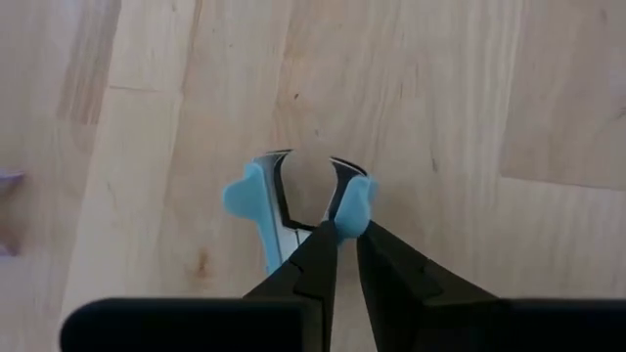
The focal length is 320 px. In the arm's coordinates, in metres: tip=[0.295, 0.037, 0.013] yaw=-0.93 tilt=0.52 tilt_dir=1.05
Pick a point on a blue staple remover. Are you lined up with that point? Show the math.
Blue staple remover: pixel (259, 200)
Spot straight below the gripper: (351, 228)
Error right in the picture ≈ -0.033 m
Error up in the picture ≈ 0.011 m
Picture right, in the arm's axes = (cos(yaw), sin(yaw)) = (cos(-0.93), sin(-0.93)) = (0.598, -0.802)
Picture up, in the arm's axes = (-sin(yaw), cos(yaw)) = (0.802, 0.598)
Move = error right × picture right + error up × picture up = -0.033 × (0.598, -0.802) + 0.011 × (0.802, 0.598) = (-0.011, 0.033) m
Target = tip + move = (0.295, 0.037) + (-0.011, 0.033) = (0.284, 0.070) m
Distance to move = √((-0.011)² + 0.033²) = 0.035 m
Lined up (within 0.02 m)? 0.035 ≥ 0.02, so no
